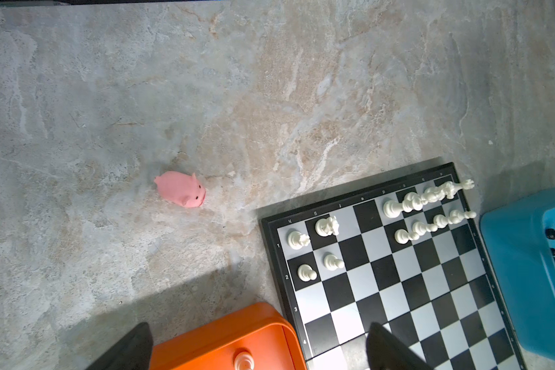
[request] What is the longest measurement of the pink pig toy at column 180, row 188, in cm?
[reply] It's about 4.6 cm long.
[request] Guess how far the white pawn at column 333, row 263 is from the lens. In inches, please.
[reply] I'd estimate 9.5 in.
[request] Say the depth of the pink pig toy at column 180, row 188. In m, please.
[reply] 0.219 m, roughly.
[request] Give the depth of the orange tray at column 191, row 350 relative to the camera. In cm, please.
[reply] Estimated at 18.2 cm.
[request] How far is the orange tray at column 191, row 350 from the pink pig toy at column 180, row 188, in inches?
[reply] About 5.2 in apart.
